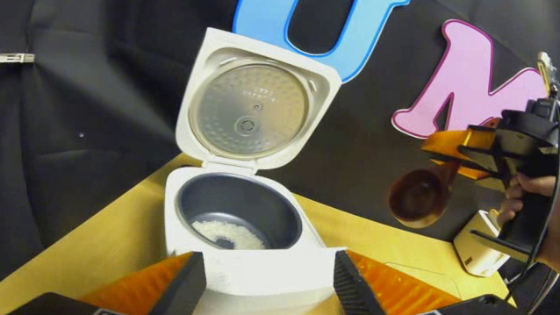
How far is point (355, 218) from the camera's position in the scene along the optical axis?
2.606 feet

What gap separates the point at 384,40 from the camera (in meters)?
0.474

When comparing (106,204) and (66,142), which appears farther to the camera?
(106,204)

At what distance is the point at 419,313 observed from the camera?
81 millimetres

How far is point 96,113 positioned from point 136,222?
36.5cm

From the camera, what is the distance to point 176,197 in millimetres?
385

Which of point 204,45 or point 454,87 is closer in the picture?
point 204,45

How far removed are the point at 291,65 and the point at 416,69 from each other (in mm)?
281

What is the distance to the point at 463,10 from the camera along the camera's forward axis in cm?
39.7

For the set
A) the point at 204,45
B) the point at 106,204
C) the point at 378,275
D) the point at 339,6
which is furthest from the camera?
the point at 106,204

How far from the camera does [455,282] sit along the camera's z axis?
621mm

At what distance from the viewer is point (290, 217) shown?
467mm

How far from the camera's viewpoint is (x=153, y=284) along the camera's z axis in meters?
0.107

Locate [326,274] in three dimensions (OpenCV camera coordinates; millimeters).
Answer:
(54, 157, 303)

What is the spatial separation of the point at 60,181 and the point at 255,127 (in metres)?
0.608

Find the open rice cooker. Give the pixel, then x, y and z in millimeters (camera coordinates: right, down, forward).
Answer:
[246, 230], at (-64, 160, 523)

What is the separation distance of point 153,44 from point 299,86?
1.247 ft

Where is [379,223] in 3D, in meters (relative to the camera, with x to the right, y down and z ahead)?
(0.304, 0.233, 0.807)
